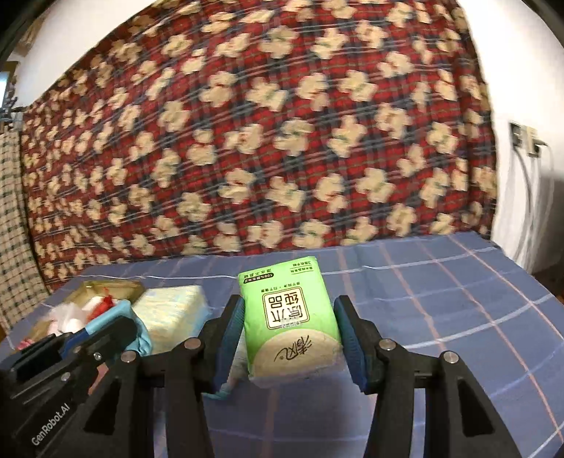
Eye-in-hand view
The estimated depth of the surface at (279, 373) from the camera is 9.0 cm.
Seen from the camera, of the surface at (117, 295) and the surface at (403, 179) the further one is the surface at (403, 179).
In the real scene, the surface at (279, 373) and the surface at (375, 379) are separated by 4.8 cm, point to point.
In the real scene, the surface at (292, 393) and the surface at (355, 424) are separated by 6.6 cm, point to point.
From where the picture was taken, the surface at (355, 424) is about 12.1 cm away.
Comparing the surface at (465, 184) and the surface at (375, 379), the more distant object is the surface at (465, 184).
